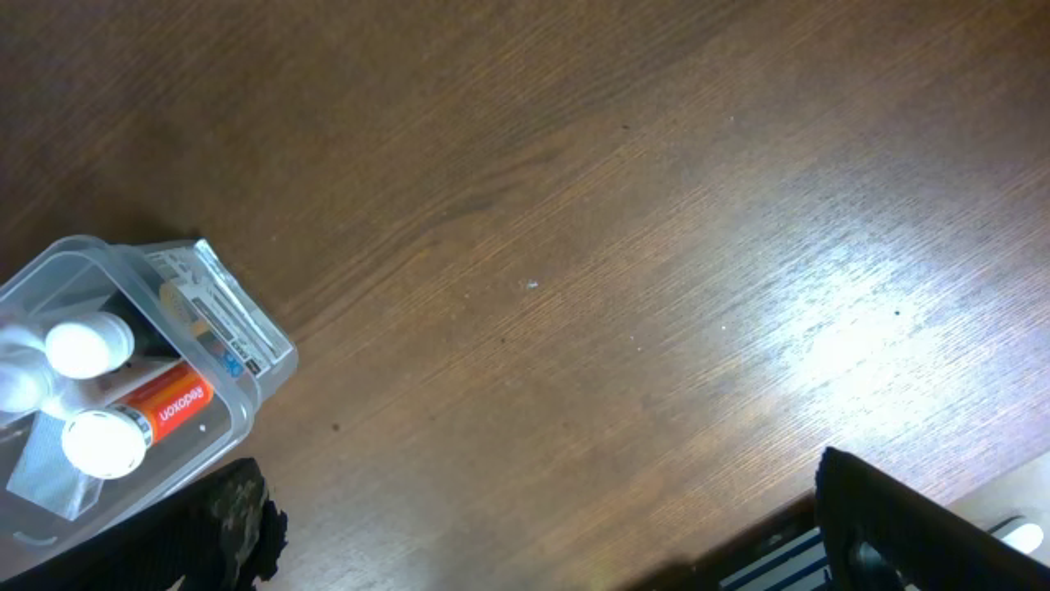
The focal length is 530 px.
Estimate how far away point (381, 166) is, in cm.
34.3
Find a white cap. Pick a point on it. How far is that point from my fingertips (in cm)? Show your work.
Where the fingertips would meet: pixel (519, 489), depth: about 9.5 cm
White cap: pixel (89, 345), depth: about 25.2 cm
Forward = object depth - fingertip depth = 25.2 - 9.5 = 15.7 cm
Right of the fingertips: about -20.6 cm
Down from the fingertips: about -1.0 cm
Distance = sqrt(forward^2 + right^2 + down^2) = sqrt(15.7^2 + (-20.6)^2 + (-1.0)^2) = 25.9 cm
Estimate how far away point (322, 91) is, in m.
0.33
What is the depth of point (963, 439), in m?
0.38
